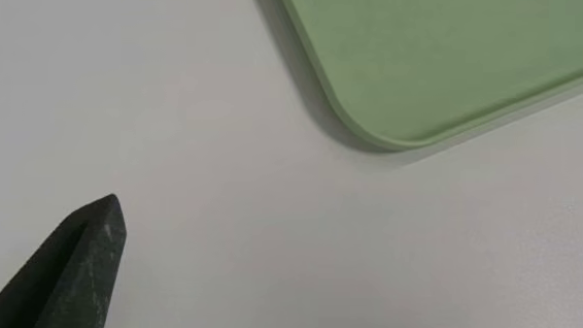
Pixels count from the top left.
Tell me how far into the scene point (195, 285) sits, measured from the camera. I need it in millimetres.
248 mm
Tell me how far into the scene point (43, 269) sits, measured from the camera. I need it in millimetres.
99 mm
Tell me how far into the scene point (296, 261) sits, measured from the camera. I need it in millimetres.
262 mm
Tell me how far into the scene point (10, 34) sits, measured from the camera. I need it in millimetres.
257 mm
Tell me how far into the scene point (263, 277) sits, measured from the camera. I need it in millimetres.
256 mm
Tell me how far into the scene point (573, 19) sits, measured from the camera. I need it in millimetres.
339 mm
